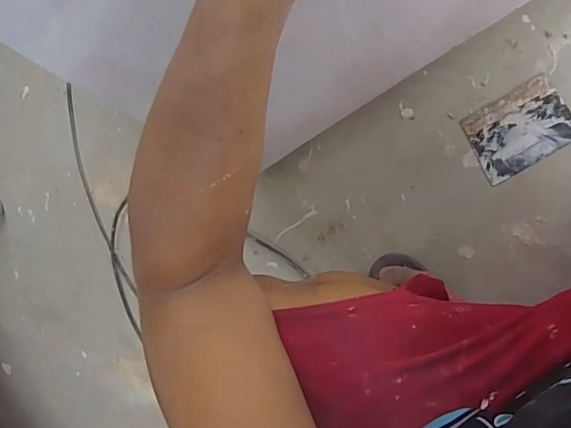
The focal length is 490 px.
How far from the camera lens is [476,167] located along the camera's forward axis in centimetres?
58.9

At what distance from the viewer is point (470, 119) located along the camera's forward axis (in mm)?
581

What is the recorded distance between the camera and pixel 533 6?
516 millimetres

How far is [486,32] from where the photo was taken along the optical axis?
0.549m
